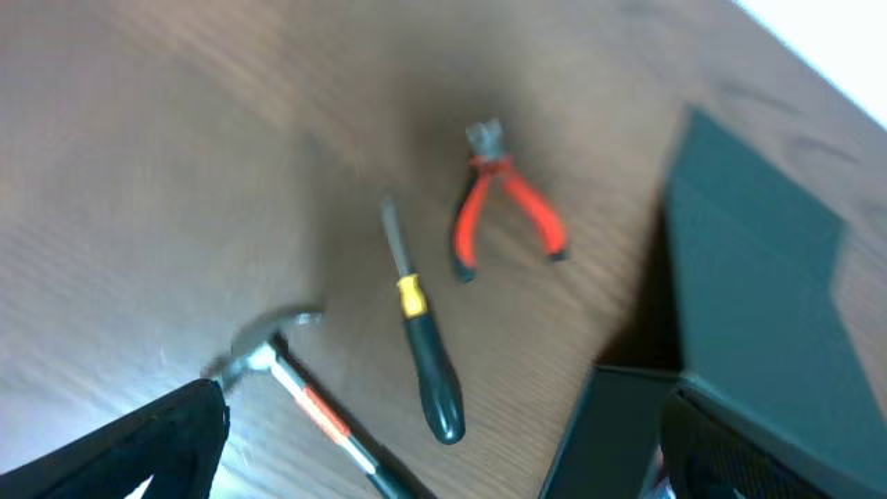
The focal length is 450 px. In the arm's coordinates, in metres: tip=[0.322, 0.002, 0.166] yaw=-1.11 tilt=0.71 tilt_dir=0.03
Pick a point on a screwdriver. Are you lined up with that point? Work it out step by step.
Screwdriver: at (438, 381)
Going straight down, the gripper lands at: (342, 360)
Gap right in the image ≈ 0.053 m
Gap up in the image ≈ -0.012 m
Image right, in the arm's axes = (cos(yaw), sin(yaw)) = (cos(-1.11), sin(-1.11)) = (0.445, -0.896)
Image up, in the arm's axes = (-sin(yaw), cos(yaw)) = (0.896, 0.445)
Move = gap right · image right + gap up · image up = 0.053 · (0.445, -0.896) + (-0.012) · (0.896, 0.445) = (0.013, -0.053) m
New position = tip + move = (0.322, 0.002) + (0.013, -0.053) = (0.335, -0.051) m
Distance to move = √(0.013² + (-0.053)²) = 0.055 m
Lined up (within 0.02 m)? 0.055 ≥ 0.02, so no
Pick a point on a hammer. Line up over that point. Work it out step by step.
Hammer: at (259, 354)
Going straight down, the gripper lands at: (342, 360)
Gap right in the image ≈ -0.044 m
Gap up in the image ≈ 0.004 m
Image right, in the arm's axes = (cos(yaw), sin(yaw)) = (cos(-1.11), sin(-1.11)) = (0.445, -0.896)
Image up, in the arm's axes = (-sin(yaw), cos(yaw)) = (0.896, 0.445)
Move = gap right · image right + gap up · image up = -0.044 · (0.445, -0.896) + 0.004 · (0.896, 0.445) = (-0.016, 0.041) m
New position = tip + move = (0.322, 0.002) + (-0.016, 0.041) = (0.306, 0.043) m
Distance to move = √((-0.016)² + 0.041²) = 0.044 m
Lined up before moving (within 0.02 m)? 0.044 ≥ 0.02, so no
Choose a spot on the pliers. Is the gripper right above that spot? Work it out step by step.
Pliers: at (491, 161)
Going straight down, the gripper lands at: (342, 360)
Gap right in the image ≈ 0.090 m
Gap up in the image ≈ 0.129 m
Image right, in the arm's axes = (cos(yaw), sin(yaw)) = (cos(-1.11), sin(-1.11)) = (0.445, -0.896)
Image up, in the arm's axes = (-sin(yaw), cos(yaw)) = (0.896, 0.445)
Move = gap right · image right + gap up · image up = 0.090 · (0.445, -0.896) + 0.129 · (0.896, 0.445) = (0.156, -0.023) m
New position = tip + move = (0.322, 0.002) + (0.156, -0.023) = (0.478, -0.021) m
Distance to move = √(0.156² + (-0.023)²) = 0.158 m
Lined up (within 0.02 m)? 0.158 ≥ 0.02, so no
